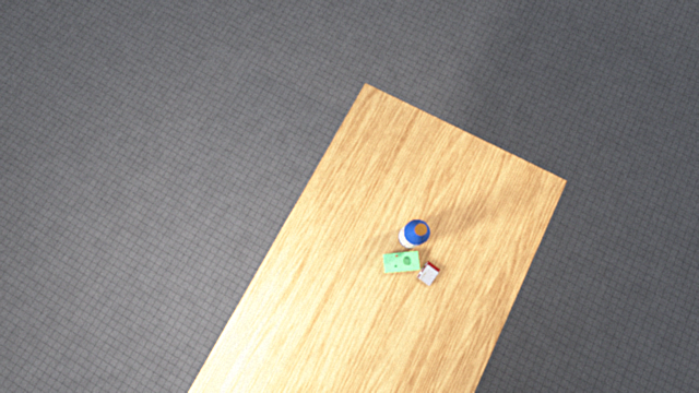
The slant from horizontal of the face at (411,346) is 0 deg.
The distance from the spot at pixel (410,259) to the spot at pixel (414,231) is 0.17 m.
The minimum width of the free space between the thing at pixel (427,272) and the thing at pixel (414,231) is 0.05 m.
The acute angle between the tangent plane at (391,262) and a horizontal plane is 2 deg.
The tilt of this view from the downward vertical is 11 deg.
